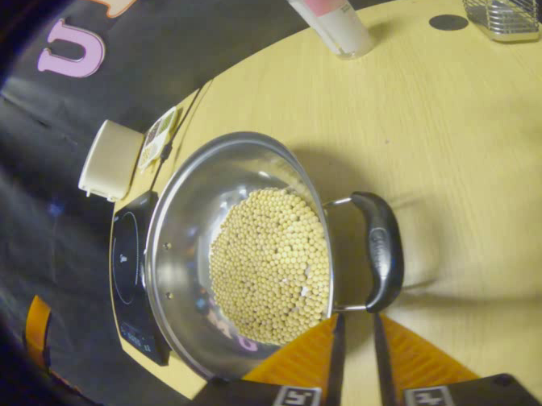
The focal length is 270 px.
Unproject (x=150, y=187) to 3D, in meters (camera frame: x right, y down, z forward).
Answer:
(-0.308, -0.044, 0.597)

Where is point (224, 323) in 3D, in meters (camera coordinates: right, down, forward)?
(-0.074, 0.174, 0.308)

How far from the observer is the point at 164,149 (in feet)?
1.773

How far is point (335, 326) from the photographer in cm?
12.0

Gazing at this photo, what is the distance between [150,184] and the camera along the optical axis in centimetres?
62.5

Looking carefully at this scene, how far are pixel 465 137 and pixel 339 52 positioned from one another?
9.10 inches

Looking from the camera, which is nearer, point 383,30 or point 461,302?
point 461,302

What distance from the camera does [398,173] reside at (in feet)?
0.730

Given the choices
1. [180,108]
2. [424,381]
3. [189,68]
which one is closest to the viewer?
[424,381]

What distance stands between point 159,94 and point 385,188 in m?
0.711

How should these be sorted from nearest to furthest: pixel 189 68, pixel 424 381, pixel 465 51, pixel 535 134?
pixel 424 381, pixel 535 134, pixel 465 51, pixel 189 68

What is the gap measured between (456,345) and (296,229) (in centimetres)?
20.4

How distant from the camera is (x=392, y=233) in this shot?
0.456 feet

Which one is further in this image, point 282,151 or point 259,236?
point 259,236

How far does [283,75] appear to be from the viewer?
1.307 ft

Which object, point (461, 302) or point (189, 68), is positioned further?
point (189, 68)

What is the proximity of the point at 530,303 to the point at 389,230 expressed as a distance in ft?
0.489

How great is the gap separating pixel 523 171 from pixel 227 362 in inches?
15.13

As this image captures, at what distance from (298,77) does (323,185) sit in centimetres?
22.5

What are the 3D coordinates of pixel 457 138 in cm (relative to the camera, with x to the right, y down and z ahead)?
(16.9, -7.3, 19.0)

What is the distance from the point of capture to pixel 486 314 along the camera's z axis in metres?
0.136

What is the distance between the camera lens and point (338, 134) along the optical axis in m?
0.283

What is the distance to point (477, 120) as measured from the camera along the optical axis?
180mm
